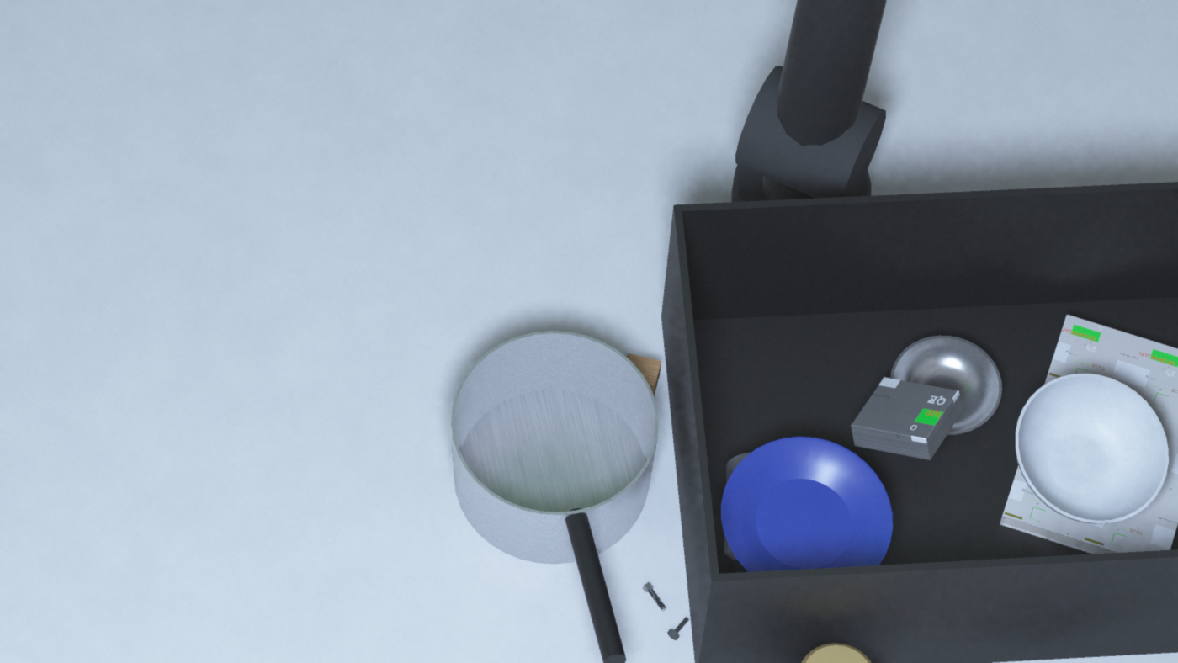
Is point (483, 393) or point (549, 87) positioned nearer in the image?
point (483, 393)

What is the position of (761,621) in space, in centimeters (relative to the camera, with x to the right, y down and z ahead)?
(16.1, 27.0, 337.7)

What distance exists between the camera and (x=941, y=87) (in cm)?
382.4

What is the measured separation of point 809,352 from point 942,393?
0.550 feet

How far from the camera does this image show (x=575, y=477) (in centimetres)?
357.9

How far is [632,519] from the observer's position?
139.34 inches

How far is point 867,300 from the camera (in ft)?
12.021

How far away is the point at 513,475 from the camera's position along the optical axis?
3578mm

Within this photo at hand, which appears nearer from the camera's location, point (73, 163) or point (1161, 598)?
point (1161, 598)

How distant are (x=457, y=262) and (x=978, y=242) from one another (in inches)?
20.98

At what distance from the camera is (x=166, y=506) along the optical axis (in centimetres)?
355.2

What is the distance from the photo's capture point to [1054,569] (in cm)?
332.4

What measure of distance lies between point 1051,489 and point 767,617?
361 millimetres

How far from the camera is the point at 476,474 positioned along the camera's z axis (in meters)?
3.577

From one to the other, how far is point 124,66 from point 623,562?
76.9 centimetres

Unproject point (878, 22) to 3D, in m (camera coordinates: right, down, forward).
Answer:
(0.276, -0.295, 3.458)

